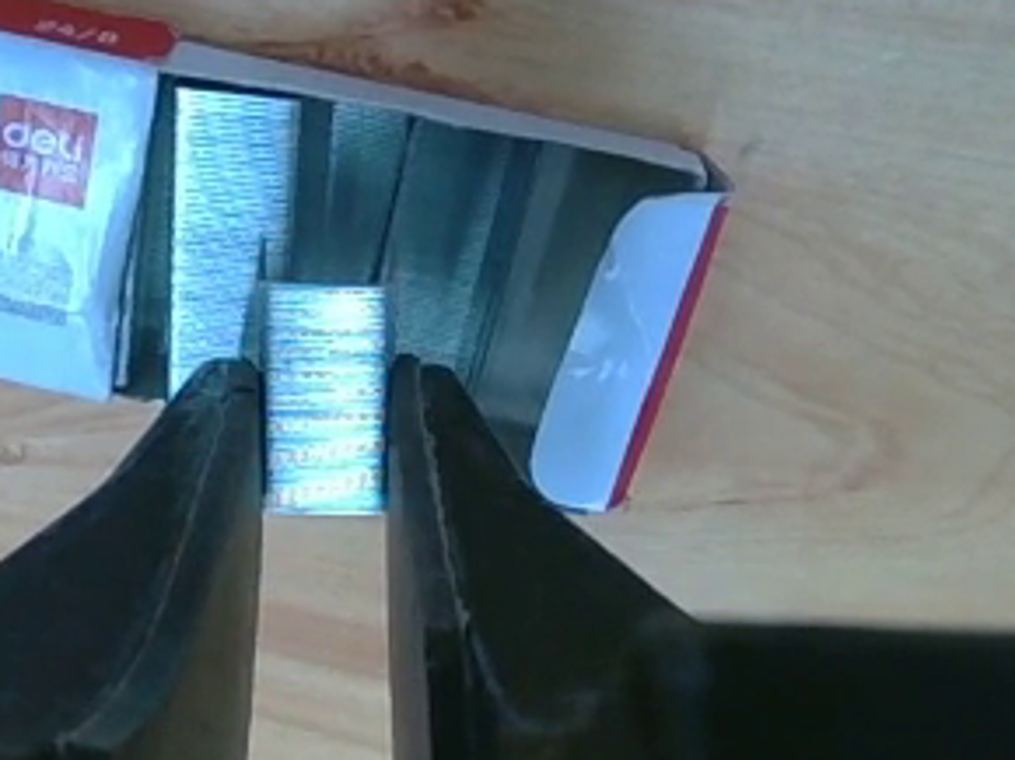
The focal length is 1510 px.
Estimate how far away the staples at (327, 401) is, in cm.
14.8
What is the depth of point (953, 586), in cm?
16.6
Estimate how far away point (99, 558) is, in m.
0.095
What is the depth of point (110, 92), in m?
0.143
